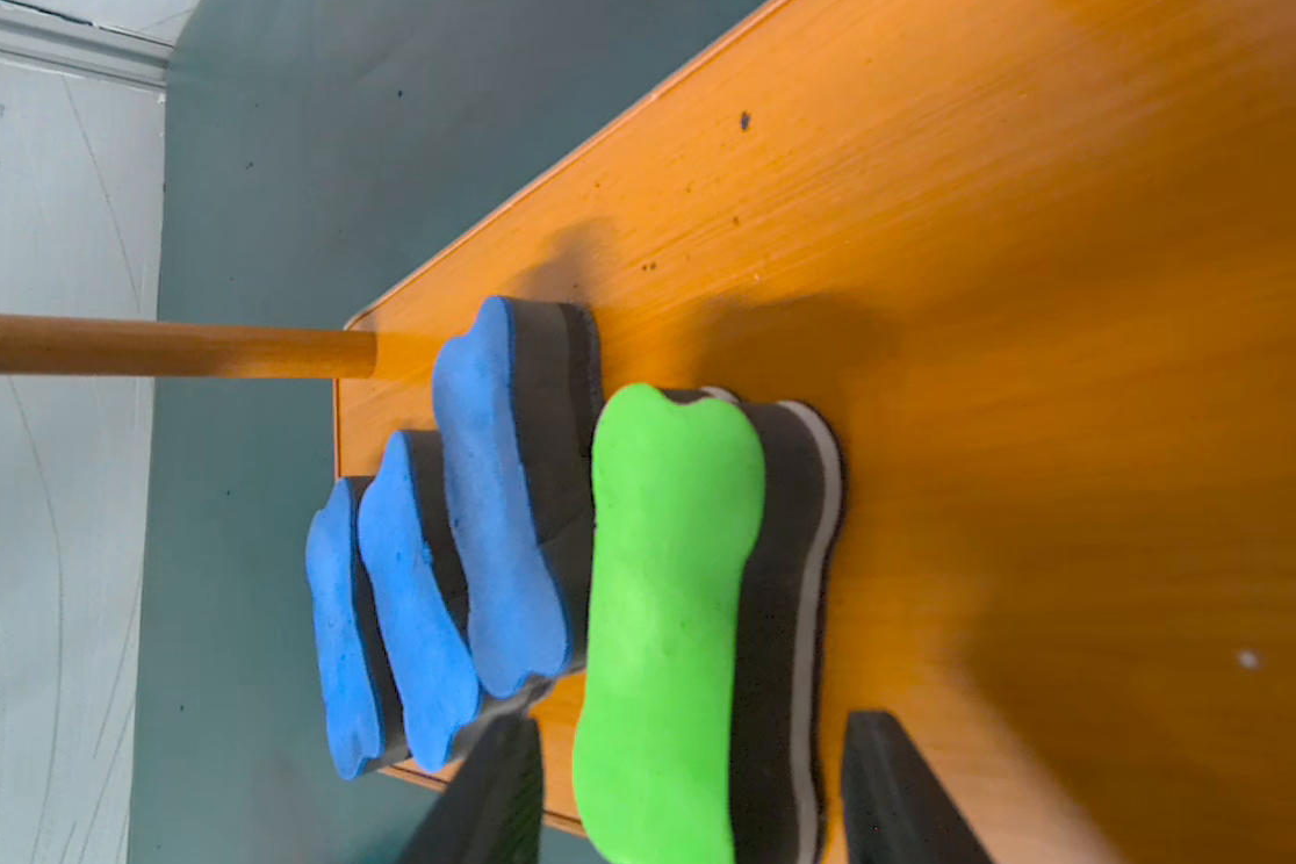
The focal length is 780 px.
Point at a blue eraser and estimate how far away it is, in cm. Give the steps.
Pixel: (518, 396)
Edge pixels: (506, 298), (549, 680)
Apparent size = sqrt((549 - 506)^2 + (680 - 298)^2) = 384 px
Physical size ≈ 7.0 cm
Distance = focal length * physical size / apparent size = 780 * 7.0 / 384 = 14.2 cm
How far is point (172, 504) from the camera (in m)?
0.519
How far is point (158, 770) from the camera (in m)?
0.495
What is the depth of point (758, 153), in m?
0.147
